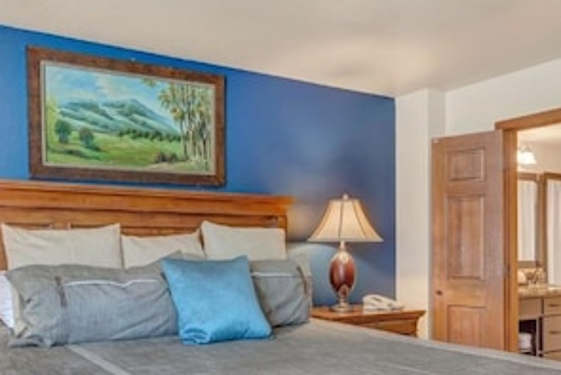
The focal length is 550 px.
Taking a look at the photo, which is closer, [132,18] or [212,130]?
[132,18]

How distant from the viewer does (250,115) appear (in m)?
3.80

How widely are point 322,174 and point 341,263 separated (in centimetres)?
72

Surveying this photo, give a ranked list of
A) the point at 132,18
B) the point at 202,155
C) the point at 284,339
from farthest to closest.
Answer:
the point at 202,155
the point at 132,18
the point at 284,339

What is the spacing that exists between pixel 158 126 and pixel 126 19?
26.2 inches

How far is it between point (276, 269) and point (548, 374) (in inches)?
53.3

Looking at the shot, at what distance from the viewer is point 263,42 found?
3347 mm

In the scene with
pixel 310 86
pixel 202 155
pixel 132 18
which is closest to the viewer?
pixel 132 18

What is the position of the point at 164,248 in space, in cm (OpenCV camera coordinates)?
(-61, 32, 279)

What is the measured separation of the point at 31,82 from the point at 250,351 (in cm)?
192

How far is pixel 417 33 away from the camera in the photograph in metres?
3.38

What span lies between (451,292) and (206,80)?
7.67 feet

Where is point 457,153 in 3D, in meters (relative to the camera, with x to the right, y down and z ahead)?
(1.23, -0.22, 4.32)

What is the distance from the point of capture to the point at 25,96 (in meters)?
2.88

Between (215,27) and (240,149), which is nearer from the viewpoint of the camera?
(215,27)

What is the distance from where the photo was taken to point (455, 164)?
14.2 feet

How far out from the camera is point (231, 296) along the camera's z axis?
2.34 meters

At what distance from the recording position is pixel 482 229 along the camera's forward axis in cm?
410

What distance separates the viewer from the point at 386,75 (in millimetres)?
4105

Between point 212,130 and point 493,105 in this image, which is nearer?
point 212,130

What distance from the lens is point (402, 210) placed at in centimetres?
457

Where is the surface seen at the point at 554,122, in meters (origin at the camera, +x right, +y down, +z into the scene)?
(1.71, -0.38, 3.99)

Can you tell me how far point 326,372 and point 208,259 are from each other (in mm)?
1178
